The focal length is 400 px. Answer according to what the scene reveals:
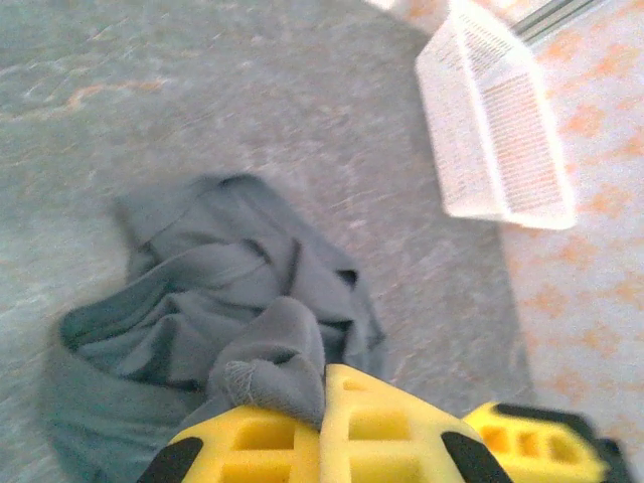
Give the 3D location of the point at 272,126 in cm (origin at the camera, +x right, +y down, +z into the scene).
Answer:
(-4.9, -12.8, 43.6)

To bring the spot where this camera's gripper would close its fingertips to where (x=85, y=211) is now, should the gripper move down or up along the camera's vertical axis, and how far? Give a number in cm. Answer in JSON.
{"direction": "up", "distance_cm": 5.8}

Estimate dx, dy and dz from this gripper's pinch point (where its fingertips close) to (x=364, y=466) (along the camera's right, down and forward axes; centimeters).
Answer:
(0.6, -0.2, -3.6)

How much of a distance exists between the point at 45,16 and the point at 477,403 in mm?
644

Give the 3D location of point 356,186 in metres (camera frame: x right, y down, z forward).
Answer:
(0.050, -0.070, 0.498)

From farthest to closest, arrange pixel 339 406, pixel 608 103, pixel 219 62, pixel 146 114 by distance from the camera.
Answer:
pixel 608 103
pixel 219 62
pixel 146 114
pixel 339 406

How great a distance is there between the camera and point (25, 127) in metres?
0.290

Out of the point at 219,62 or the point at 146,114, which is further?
the point at 219,62

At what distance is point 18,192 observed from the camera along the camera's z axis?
0.278 m

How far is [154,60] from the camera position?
36.7cm

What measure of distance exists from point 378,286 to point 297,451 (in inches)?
16.85

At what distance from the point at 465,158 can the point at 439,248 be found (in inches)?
5.19

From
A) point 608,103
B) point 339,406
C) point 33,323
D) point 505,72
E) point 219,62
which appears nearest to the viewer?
point 339,406

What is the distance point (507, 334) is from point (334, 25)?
1.775 feet

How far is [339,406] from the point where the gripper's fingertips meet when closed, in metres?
0.021

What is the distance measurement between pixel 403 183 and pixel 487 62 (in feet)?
1.151

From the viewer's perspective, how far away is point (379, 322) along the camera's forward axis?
46.5 centimetres

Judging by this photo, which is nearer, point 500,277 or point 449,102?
point 449,102

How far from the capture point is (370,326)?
451 millimetres

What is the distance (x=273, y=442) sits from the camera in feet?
0.238

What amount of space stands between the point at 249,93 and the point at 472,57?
0.469 metres

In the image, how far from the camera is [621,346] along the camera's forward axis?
599 millimetres

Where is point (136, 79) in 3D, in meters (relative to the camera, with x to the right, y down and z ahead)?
(-0.162, -0.146, 0.352)

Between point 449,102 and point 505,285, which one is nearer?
point 449,102

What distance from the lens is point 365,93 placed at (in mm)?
556

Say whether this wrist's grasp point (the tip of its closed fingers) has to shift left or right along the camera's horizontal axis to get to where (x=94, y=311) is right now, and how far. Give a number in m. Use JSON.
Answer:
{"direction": "left", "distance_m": 0.155}

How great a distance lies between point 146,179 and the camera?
33.6 cm
